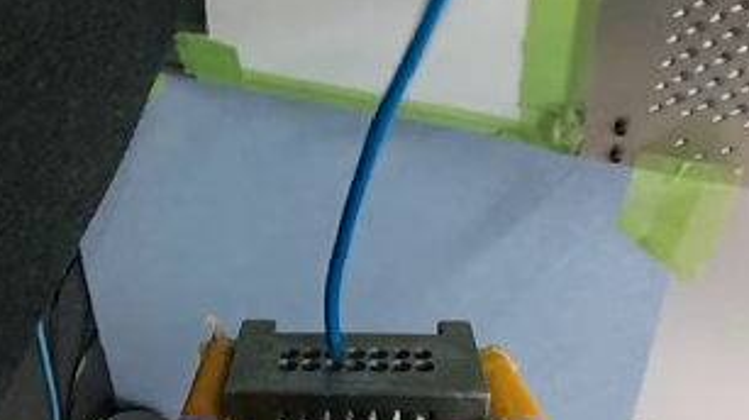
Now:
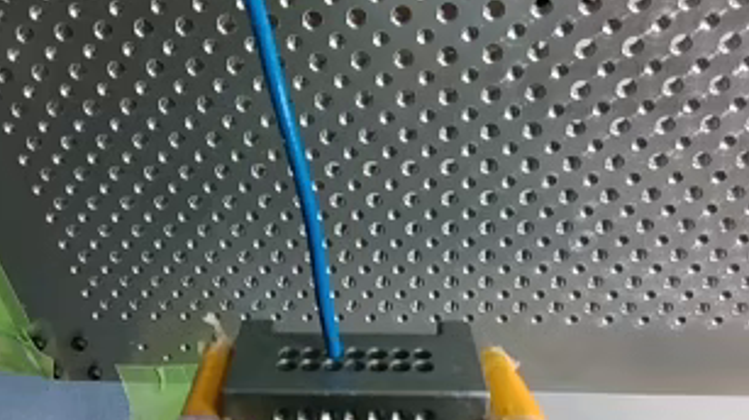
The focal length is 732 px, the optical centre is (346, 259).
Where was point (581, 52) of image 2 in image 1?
out of view
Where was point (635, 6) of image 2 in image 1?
out of view
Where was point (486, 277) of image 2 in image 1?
out of view
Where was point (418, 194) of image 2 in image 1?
out of view
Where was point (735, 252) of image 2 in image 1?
out of view
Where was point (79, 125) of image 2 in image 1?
out of view
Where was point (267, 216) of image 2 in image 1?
out of view
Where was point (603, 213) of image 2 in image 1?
out of view
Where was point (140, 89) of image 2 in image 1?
out of view
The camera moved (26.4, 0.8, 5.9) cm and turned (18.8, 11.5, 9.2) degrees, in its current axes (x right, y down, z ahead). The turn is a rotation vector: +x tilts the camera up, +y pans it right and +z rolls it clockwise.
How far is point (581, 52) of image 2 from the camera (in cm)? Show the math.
In image 1: out of view, so can't triangulate
Estimated depth ≈ 33.0 cm
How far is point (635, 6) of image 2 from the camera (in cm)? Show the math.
In image 1: out of view, so can't triangulate
Estimated depth ≈ 31.3 cm
